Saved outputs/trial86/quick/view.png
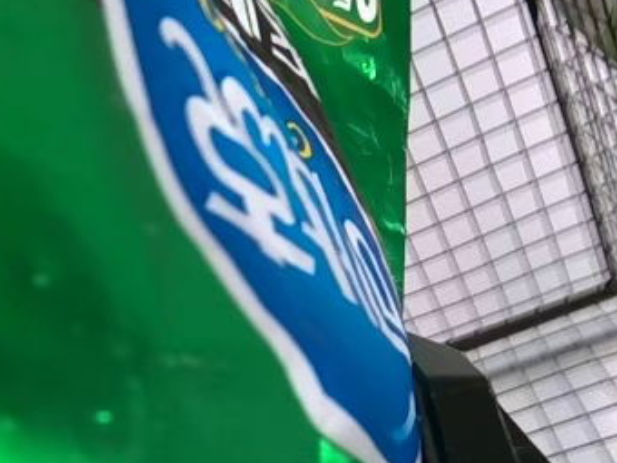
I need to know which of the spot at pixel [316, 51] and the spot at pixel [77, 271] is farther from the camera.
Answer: spot at pixel [316, 51]
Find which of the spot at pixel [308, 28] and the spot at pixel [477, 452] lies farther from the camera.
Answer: spot at pixel [308, 28]
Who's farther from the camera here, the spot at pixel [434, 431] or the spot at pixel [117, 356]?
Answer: spot at pixel [434, 431]
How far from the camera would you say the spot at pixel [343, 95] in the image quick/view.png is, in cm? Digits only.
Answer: 10.8
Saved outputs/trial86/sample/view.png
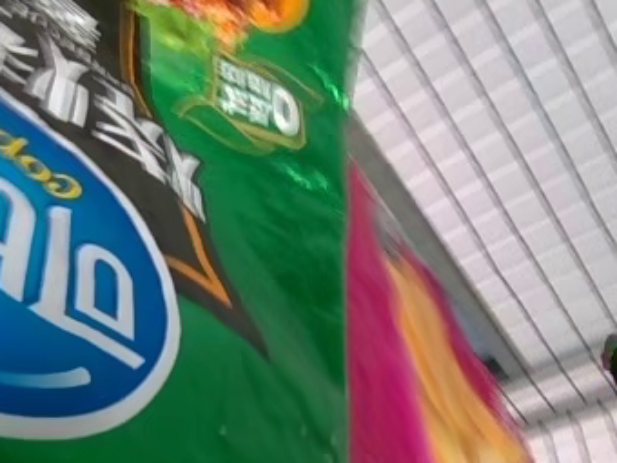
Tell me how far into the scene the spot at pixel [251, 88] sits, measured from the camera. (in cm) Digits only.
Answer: 12.3
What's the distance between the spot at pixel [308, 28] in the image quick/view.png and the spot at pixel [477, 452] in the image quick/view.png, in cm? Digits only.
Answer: 6.7
